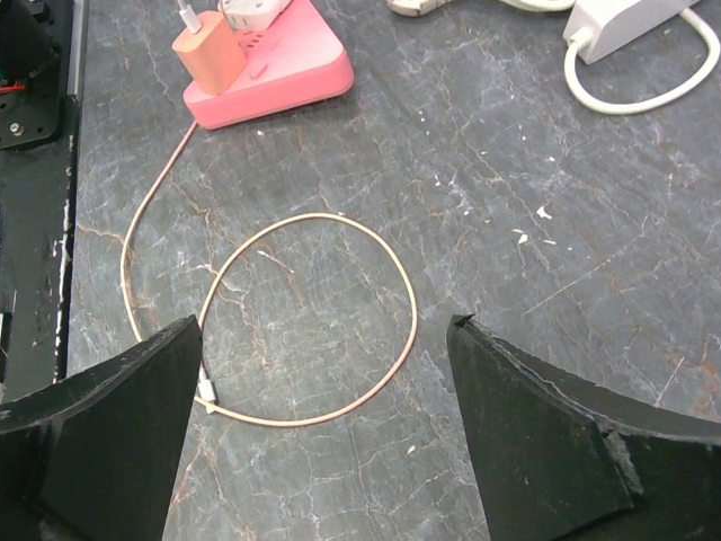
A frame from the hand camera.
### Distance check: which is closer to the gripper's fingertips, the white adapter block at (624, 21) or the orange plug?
orange plug

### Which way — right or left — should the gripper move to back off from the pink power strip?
right

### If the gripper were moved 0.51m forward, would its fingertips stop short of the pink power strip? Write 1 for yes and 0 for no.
0

